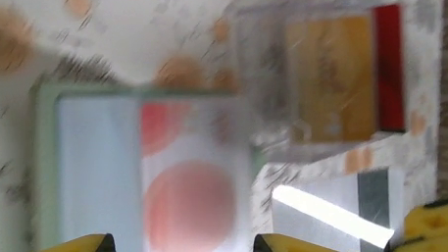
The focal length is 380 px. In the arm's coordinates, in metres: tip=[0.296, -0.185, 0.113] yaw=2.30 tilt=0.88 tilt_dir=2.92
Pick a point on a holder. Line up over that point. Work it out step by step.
Holder: pixel (97, 170)
Going straight down, the gripper lands at: (23, 195)
Gap right in the image ≈ 0.025 m
Gap up in the image ≈ 0.010 m
Image right, in the arm's axes = (cos(yaw), sin(yaw)) = (cos(2.30), sin(2.30)) = (-0.666, 0.746)
Image up, in the arm's axes = (-sin(yaw), cos(yaw)) = (-0.746, -0.666)
Move = gap right × image right + gap up × image up = 0.025 × (-0.666, 0.746) + 0.010 × (-0.746, -0.666) = (-0.024, 0.012) m
Goal = tip + move = (0.296, -0.185) + (-0.024, 0.012) = (0.272, -0.173) m
Length of the move = √((-0.024)² + 0.012²) = 0.027 m
Lined up to begin with (within 0.02 m)? 0.027 ≥ 0.02, so no
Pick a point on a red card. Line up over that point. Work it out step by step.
Red card: pixel (389, 67)
Going straight down, the gripper lands at: (23, 195)
Gap right in the image ≈ 0.218 m
Gap up in the image ≈ 0.064 m
Image right, in the arm's axes = (cos(yaw), sin(yaw)) = (cos(2.30), sin(2.30)) = (-0.666, 0.746)
Image up, in the arm's axes = (-sin(yaw), cos(yaw)) = (-0.746, -0.666)
Move = gap right × image right + gap up × image up = 0.218 × (-0.666, 0.746) + 0.064 × (-0.746, -0.666) = (-0.193, 0.120) m
Goal = tip + move = (0.296, -0.185) + (-0.193, 0.120) = (0.103, -0.065) m
Length of the move = √((-0.193)² + 0.120²) = 0.227 m
Lined up to begin with (within 0.02 m)? 0.227 ≥ 0.02, so no
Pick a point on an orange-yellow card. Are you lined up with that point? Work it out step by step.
Orange-yellow card: pixel (332, 77)
Going straight down, the gripper lands at: (23, 195)
Gap right in the image ≈ 0.194 m
Gap up in the image ≈ 0.058 m
Image right, in the arm's axes = (cos(yaw), sin(yaw)) = (cos(2.30), sin(2.30)) = (-0.666, 0.746)
Image up, in the arm's axes = (-sin(yaw), cos(yaw)) = (-0.746, -0.666)
Move = gap right × image right + gap up × image up = 0.194 × (-0.666, 0.746) + 0.058 × (-0.746, -0.666) = (-0.172, 0.106) m
Goal = tip + move = (0.296, -0.185) + (-0.172, 0.106) = (0.124, -0.079) m
Length of the move = √((-0.172)² + 0.106²) = 0.202 m
Lined up (within 0.02 m)? 0.202 ≥ 0.02, so no
